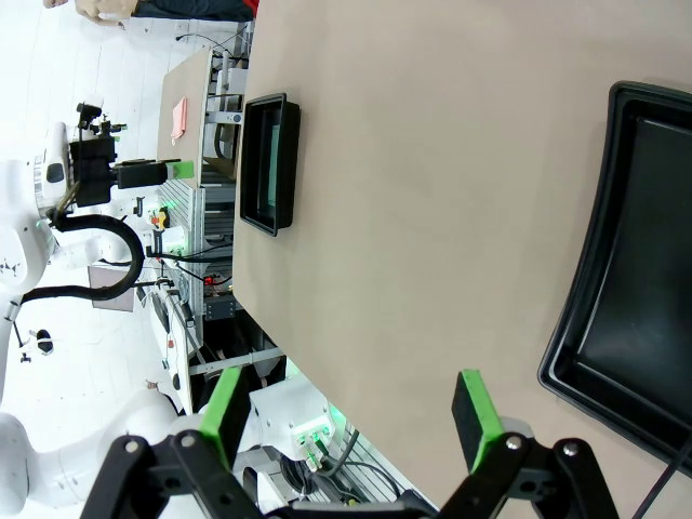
From the camera's viewpoint, the closer of the spot at pixel (x=466, y=311) and the spot at pixel (x=23, y=390) is the spot at pixel (x=466, y=311).
The depth of the spot at pixel (x=31, y=360) is 238.6cm.
The estimated depth of the spot at pixel (x=486, y=40) from the camera is 25.1cm.
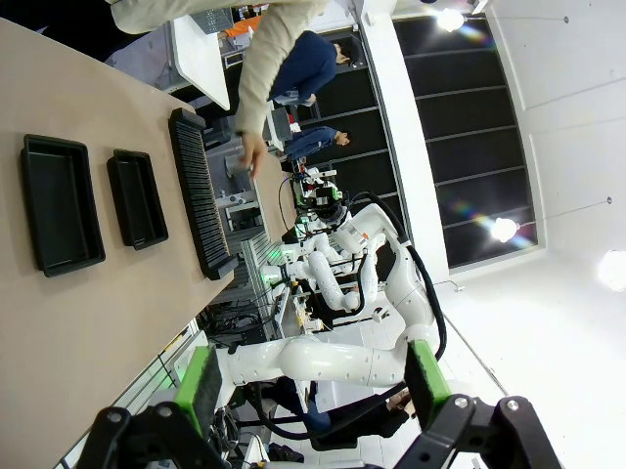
From the camera's viewpoint, the closer of the spot at pixel (x=578, y=180) and the spot at pixel (x=85, y=216) is the spot at pixel (x=85, y=216).
The depth of the spot at pixel (x=540, y=305) is 414.7cm.
The estimated depth of the spot at pixel (x=73, y=104) from the camera is 47.3cm.
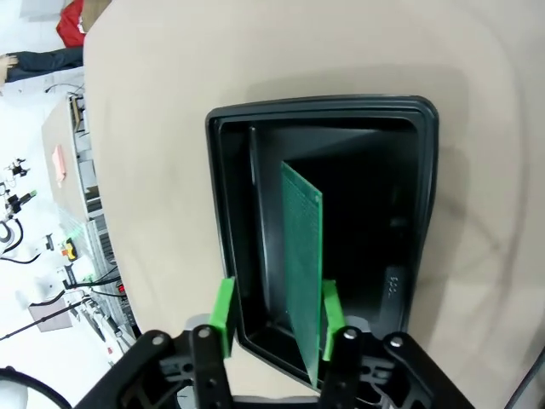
From the camera's viewpoint, the closer of the spot at pixel (x=364, y=340) and the spot at pixel (x=231, y=218) is the spot at pixel (x=364, y=340).
The depth of the spot at pixel (x=71, y=173) is 120.7cm.
The estimated depth of the spot at pixel (x=476, y=262) from the camera is 12.9cm.
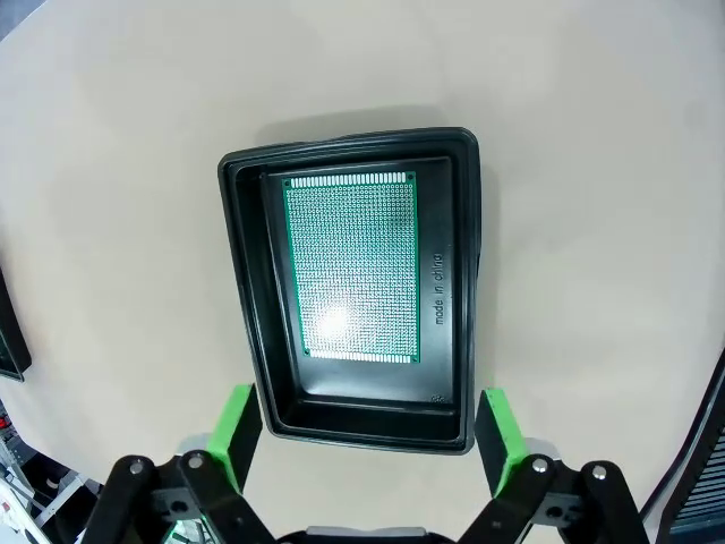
From the camera's viewpoint, the closer of the spot at pixel (x=70, y=391) and the spot at pixel (x=451, y=520) is the spot at pixel (x=451, y=520).
The depth of the spot at pixel (x=574, y=389) is 23.8cm.
The estimated depth of the spot at pixel (x=383, y=118) from the camera is 21.3cm.
